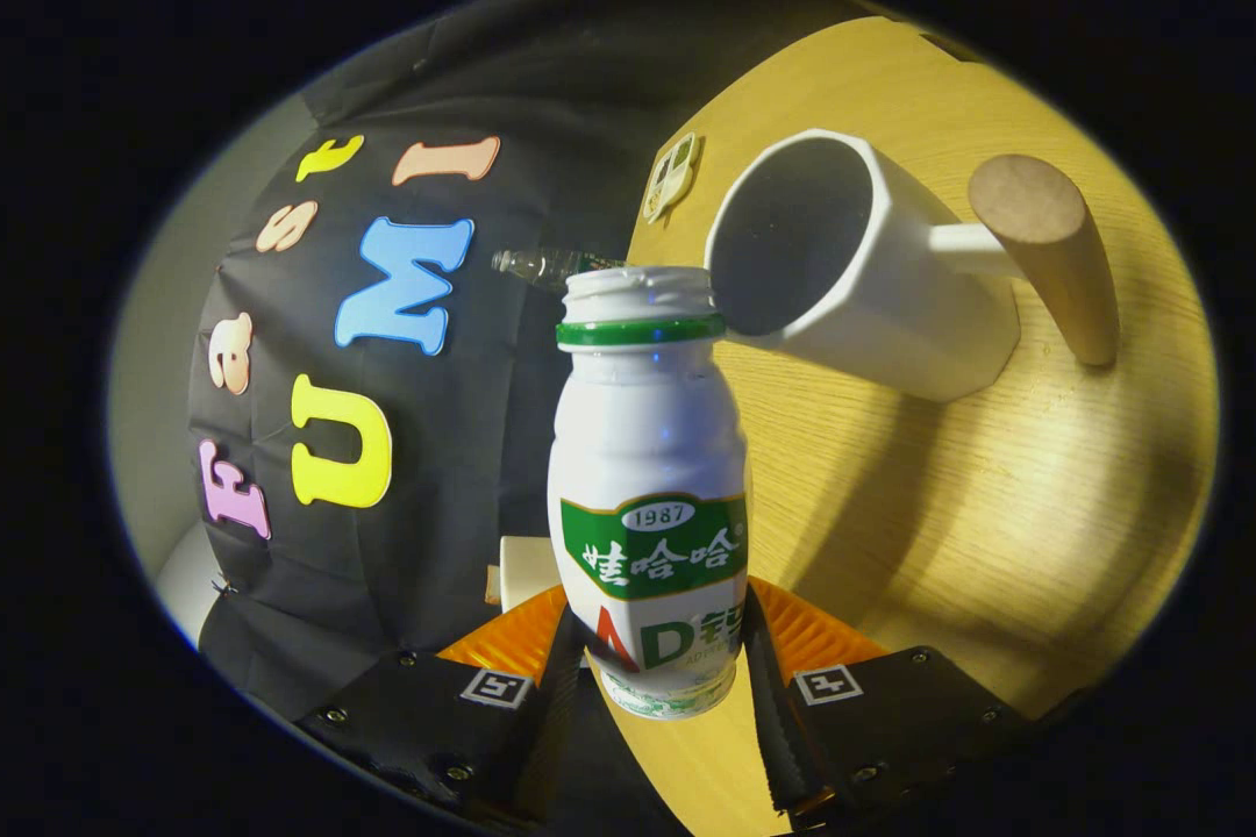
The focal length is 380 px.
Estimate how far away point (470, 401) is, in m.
0.69
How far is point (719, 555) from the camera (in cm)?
9.1
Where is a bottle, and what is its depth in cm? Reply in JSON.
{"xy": [650, 521], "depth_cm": 8.3}
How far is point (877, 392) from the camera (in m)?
0.17
